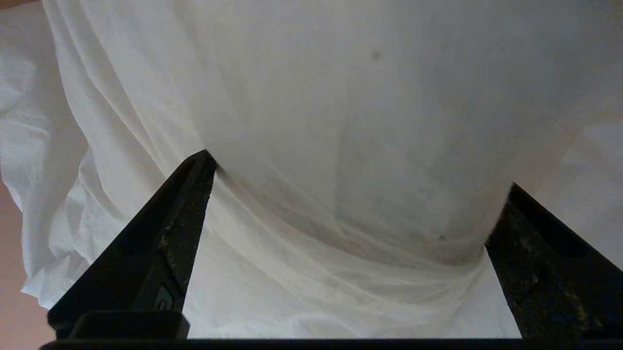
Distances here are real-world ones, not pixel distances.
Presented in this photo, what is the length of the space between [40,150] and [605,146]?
61.3 centimetres

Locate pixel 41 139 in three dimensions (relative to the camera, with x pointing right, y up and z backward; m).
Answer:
(-0.388, 0.052, -0.441)

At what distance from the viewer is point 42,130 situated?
0.44m

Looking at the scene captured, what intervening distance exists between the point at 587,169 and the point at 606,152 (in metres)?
0.01

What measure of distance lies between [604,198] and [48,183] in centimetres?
61.0

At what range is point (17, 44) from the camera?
1.395ft

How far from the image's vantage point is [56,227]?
0.47 meters

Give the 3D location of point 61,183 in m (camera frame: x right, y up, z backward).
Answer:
(-0.371, -0.010, -0.456)

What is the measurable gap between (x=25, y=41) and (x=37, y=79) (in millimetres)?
57

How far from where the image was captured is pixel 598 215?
17.2 centimetres

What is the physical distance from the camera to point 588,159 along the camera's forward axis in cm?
17.5

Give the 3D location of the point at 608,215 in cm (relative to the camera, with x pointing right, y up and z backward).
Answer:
(15.9, -2.1, -16.9)

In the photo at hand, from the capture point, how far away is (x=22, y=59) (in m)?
0.42

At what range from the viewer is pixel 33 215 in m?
0.46

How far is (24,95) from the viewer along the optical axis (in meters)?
0.43

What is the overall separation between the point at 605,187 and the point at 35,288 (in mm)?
689

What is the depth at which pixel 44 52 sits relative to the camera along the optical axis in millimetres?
429
